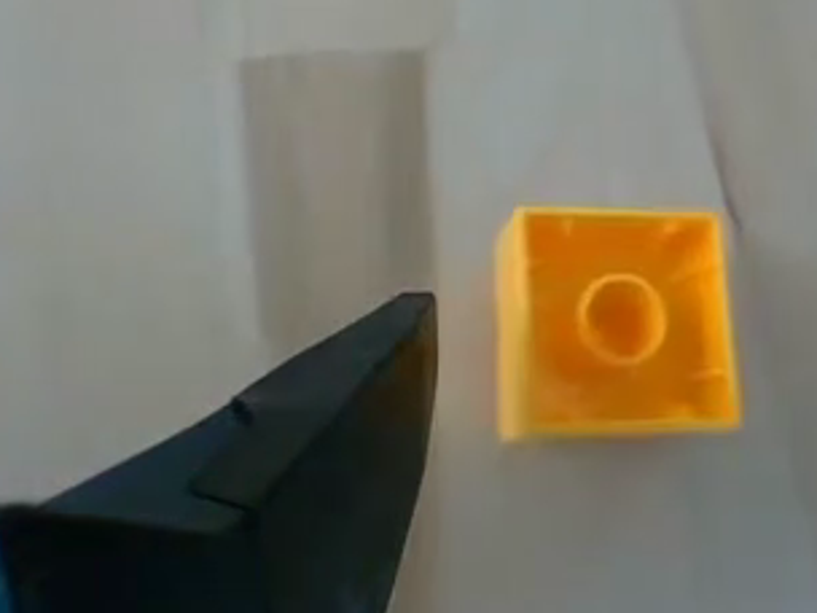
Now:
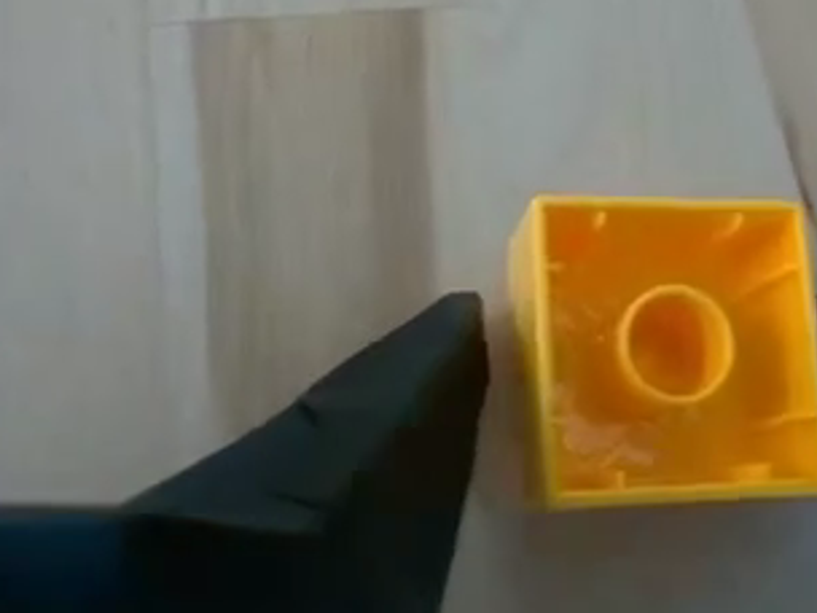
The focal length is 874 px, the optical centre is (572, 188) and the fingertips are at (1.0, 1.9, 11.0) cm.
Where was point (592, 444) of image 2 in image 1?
[558, 391]
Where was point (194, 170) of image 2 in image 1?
[246, 180]
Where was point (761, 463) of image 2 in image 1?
[686, 405]
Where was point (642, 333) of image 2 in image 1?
[597, 310]
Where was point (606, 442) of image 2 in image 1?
[569, 389]
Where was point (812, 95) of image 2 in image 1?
[737, 120]
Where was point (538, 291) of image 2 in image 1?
[519, 280]
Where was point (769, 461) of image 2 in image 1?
[692, 403]
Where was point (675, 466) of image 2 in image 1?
[622, 406]
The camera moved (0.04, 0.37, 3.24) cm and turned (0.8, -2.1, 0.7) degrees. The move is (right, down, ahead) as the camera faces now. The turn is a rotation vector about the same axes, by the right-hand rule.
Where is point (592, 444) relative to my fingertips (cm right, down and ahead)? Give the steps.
Same point in image 1: (558, 391)
Lens distortion: small
With the camera's turn undone = (558, 391) rotated by (-0.8, 2.1, -0.7) degrees = (593, 404)
Parallax in y = 404 − 444 = -40 px
Pixels from centre = 404 − 188 = 216 px
Depth = (focal length × move down − pixels from centre × move ahead) ÷ parallax = (874 × 0.37 − 216 × 3.24) ÷ (-40) = (323.38 − 699.84) ÷ (-40) = -376.46 ÷ (-40) = 9.4 cm
Right of the camera = (x − centre x) × depth ÷ focal length = (592 − 572) × 9.4 ÷ 874 = 0.2 cm
Down from the camera = (y − centre y) × depth ÷ focal length = (444 − 188) × 9.4 ÷ 874 = 2.8 cm
Offset = (right, down, depth) − fingertips = (0.2, 2.8, 9.4) − (1.0, 1.9, 11.0) = (-0.8, 0.9, -1.6) cm
Between the fingers? yes
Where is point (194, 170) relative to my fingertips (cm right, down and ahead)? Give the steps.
Same point in image 1: (246, 180)
Lens distortion: small
With the camera's turn undone = (246, 180) rotated by (-0.8, 2.1, -0.7) degrees = (282, 196)
Parallax in x = 282 − 194 = 88 px
Pixels from centre = 282 − 572 = -290 px
Depth = (focal length × move right − pixels from centre × move ahead) ÷ parallax = (874 × 0.04 − (-290) × 3.24) ÷ 88 = (34.96 − (-939.6)) ÷ 88 = 974.56 ÷ 88 = 11.1 cm
Right of the camera = (x − centre x) × depth ÷ focal length = (194 − 572) × 11.1 ÷ 874 = -4.8 cm
Down from the camera = (y − centre y) × depth ÷ focal length = (170 − 188) × 11.1 ÷ 874 = -0.2 cm
Offset = (right, down, depth) − fingertips = (-4.8, -0.2, 11.1) − (1.0, 1.9, 11.0) = (-5.8, -2.1, 0.1) cm
Between the fingers? no
